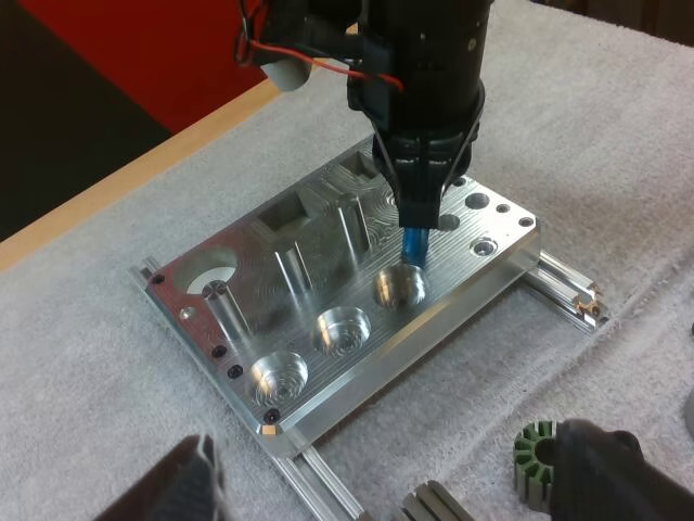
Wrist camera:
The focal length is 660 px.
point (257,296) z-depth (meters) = 0.455
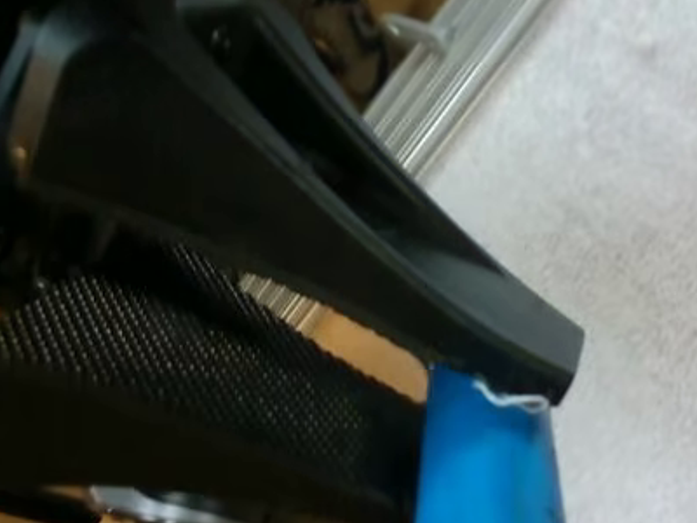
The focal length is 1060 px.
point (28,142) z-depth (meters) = 0.132
